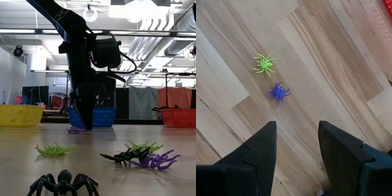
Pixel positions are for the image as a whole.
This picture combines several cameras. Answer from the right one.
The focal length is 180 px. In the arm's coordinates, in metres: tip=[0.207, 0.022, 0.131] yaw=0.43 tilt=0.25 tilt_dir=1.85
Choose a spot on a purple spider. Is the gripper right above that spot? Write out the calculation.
Purple spider: at (279, 92)
Where the gripper would land: (286, 100)
Offset right in the image ≈ -0.012 m
Offset up in the image ≈ 0.011 m
Image right, in the arm's axes = (cos(yaw), sin(yaw)) = (cos(0.43), sin(0.43)) = (0.909, 0.417)
Image up, in the arm's axes = (-sin(yaw), cos(yaw)) = (-0.417, 0.909)
Move = offset right * image right + offset up * image up = -0.012 * (0.909, 0.417) + 0.011 * (-0.417, 0.909) = (-0.015, 0.005) m
Goal = tip + move = (0.207, 0.022) + (-0.015, 0.005) = (0.192, 0.027) m
Length of the move = sqrt((-0.015)^2 + 0.005^2) = 0.016 m
Lined up (within 0.02 m)? 0.016 < 0.02, so yes
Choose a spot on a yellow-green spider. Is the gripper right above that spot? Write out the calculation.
Yellow-green spider: at (264, 64)
Where the gripper would land: (286, 100)
Offset right in the image ≈ -0.032 m
Offset up in the image ≈ 0.050 m
Image right, in the arm's axes = (cos(yaw), sin(yaw)) = (cos(0.43), sin(0.43)) = (0.909, 0.417)
Image up, in the arm's axes = (-sin(yaw), cos(yaw)) = (-0.417, 0.909)
Move = offset right * image right + offset up * image up = -0.032 * (0.909, 0.417) + 0.050 * (-0.417, 0.909) = (-0.050, 0.032) m
Goal = tip + move = (0.207, 0.022) + (-0.050, 0.032) = (0.157, 0.054) m
Length of the move = sqrt((-0.050)^2 + 0.032^2) = 0.059 m
Lined up (within 0.02 m)? 0.059 >= 0.02, so no
